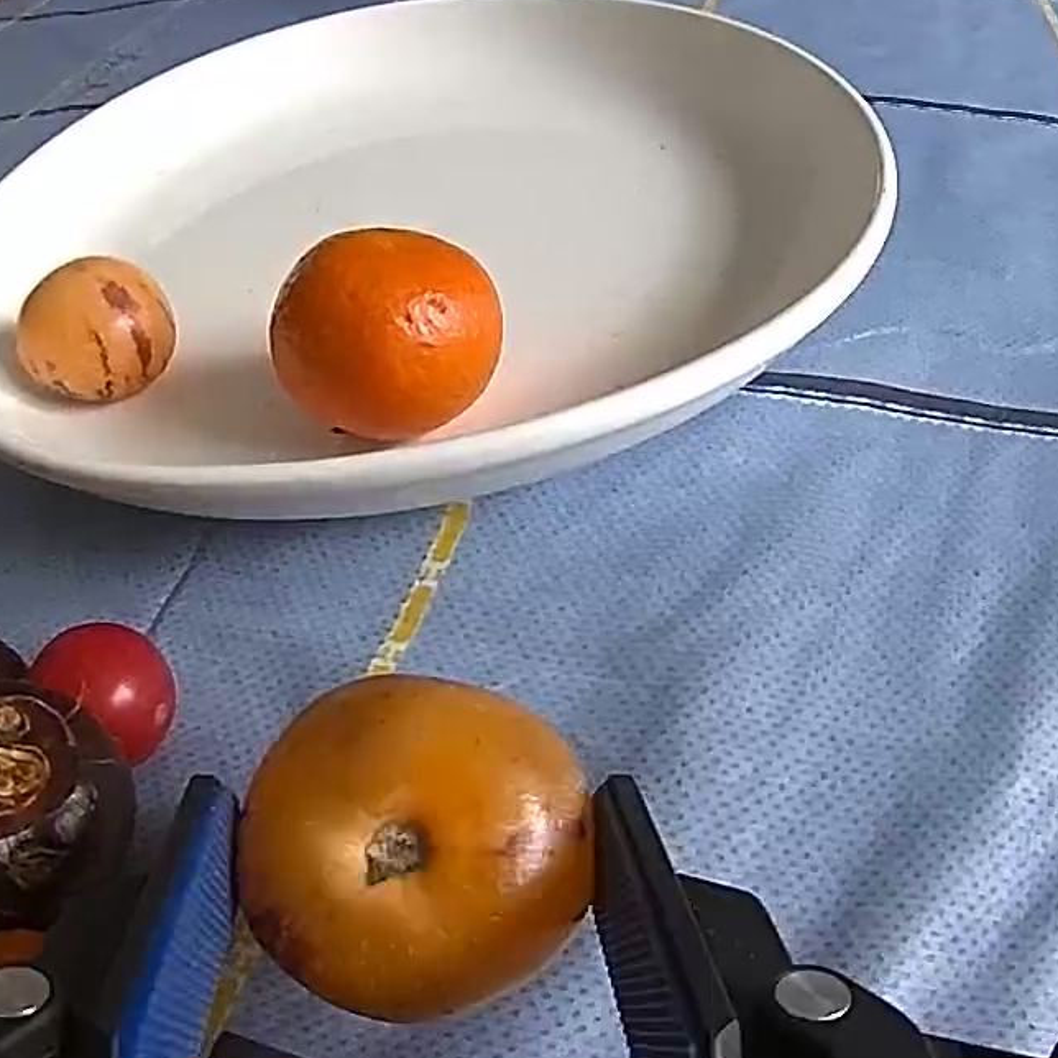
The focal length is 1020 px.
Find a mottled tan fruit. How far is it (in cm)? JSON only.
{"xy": [96, 327], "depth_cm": 22.5}
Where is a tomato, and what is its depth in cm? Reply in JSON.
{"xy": [96, 661], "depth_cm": 17.0}
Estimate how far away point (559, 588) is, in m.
0.190
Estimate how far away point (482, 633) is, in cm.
18.6
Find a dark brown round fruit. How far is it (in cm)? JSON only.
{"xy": [4, 802], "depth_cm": 13.5}
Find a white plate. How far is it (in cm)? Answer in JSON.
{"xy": [671, 194], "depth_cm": 26.7}
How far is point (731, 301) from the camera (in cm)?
22.4
